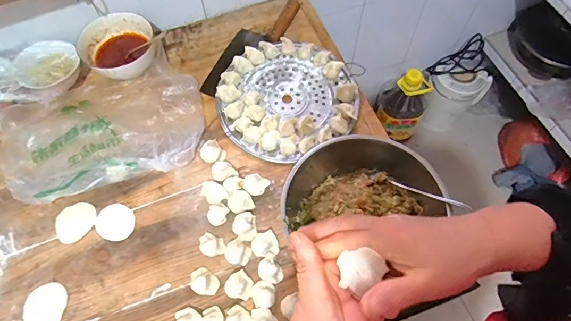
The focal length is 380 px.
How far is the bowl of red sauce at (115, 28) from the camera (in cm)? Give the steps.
Endpoints: (75, 47), (154, 47)
Actual size ≈ 15.6 cm
Size in the image = 154 − 75 = 79 px
Distance = focal length × actual size / size in the image = 380 × 15.6 / 79 = 75.0 cm
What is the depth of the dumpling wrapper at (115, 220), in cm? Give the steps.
Endpoints: (95, 222), (135, 222)
Actual size ≈ 6.7 cm
Size in the image = 135 − 95 = 40 px
Distance = focal length × actual size / size in the image = 380 × 6.7 / 40 = 63.6 cm
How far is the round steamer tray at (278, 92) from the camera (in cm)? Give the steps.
Endpoints: (214, 96), (358, 96)
Actual size ≈ 27.1 cm
Size in the image = 358 − 214 = 144 px
Distance = focal length × actual size / size in the image = 380 × 27.1 / 144 = 71.5 cm
